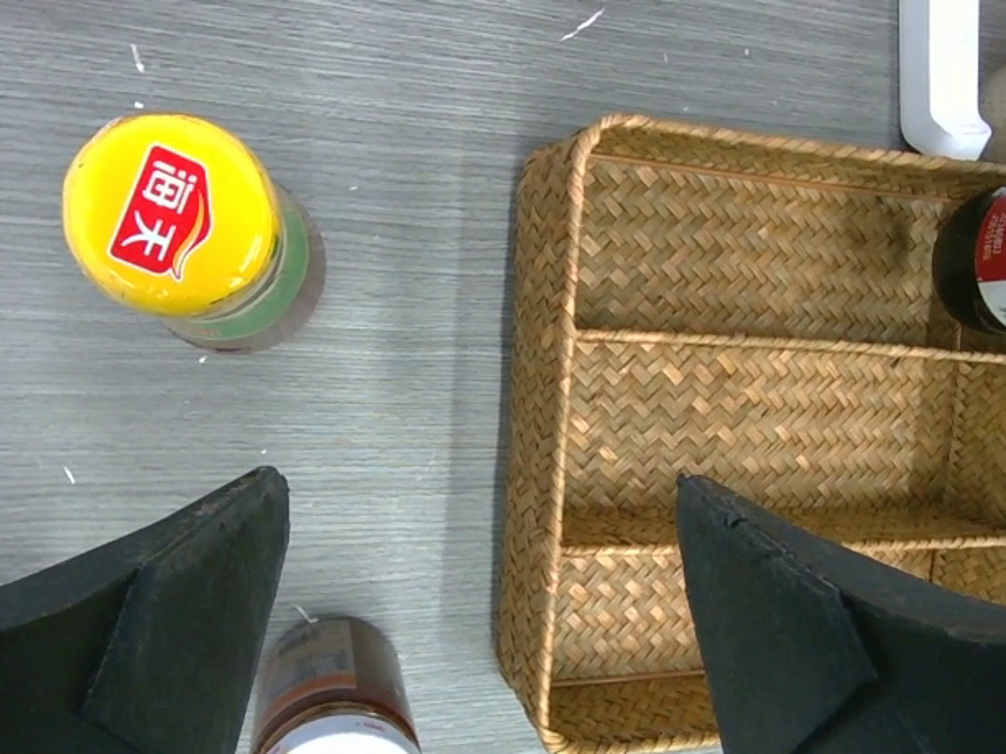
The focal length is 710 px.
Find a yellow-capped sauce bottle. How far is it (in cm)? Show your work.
Pixel: (193, 242)
Edges: (124, 303), (261, 166)
Size in the image = √((261 - 124)² + (303 - 166)²) = 194 px
True size ≈ 3.1 cm
Distance from the camera = focal length · true size / size in the image = 710 · 3.1 / 194 = 11.3 cm
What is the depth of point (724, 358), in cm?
34.8
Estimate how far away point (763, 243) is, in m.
0.346
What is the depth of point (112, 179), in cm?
10.8
